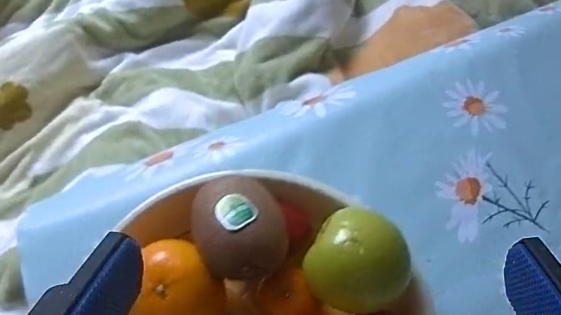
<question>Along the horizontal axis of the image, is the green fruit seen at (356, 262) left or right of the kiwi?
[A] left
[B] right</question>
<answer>B</answer>
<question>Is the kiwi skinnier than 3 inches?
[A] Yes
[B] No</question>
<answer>A</answer>
